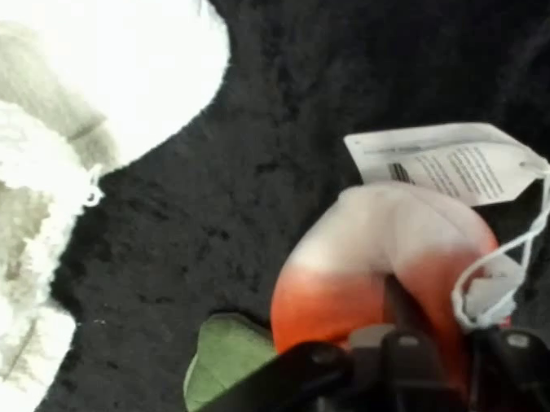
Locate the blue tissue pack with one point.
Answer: blue tissue pack not visible
Camera distance of the point at (213, 282)? Round it. Say it as you would aloud.
Answer: twenty-one centimetres
Point to an orange-and-white plush toy.
Answer: (326, 295)
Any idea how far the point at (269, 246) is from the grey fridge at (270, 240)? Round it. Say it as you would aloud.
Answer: not visible
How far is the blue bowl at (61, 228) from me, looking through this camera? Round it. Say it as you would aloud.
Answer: not found
